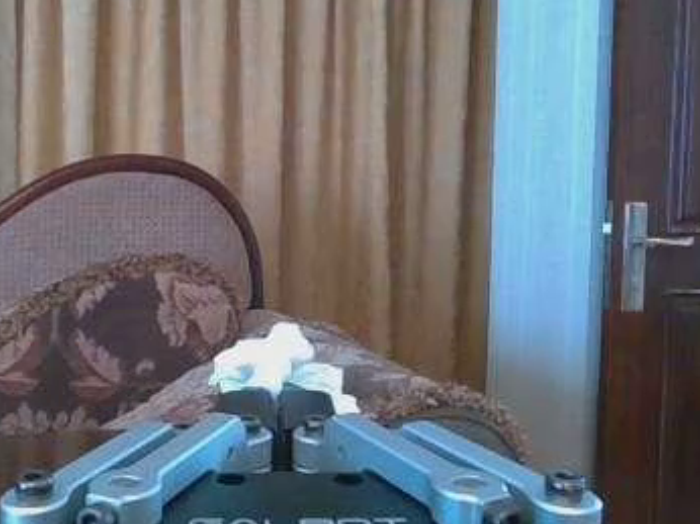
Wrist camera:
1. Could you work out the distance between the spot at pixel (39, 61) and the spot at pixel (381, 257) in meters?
1.21 m
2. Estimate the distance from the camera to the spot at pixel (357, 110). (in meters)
2.58 m
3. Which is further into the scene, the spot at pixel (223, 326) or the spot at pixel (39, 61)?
The spot at pixel (39, 61)
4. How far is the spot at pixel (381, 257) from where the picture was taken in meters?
2.57 m
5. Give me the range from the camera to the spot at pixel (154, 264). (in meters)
1.56 m
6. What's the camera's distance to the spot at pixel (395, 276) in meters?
2.64 m
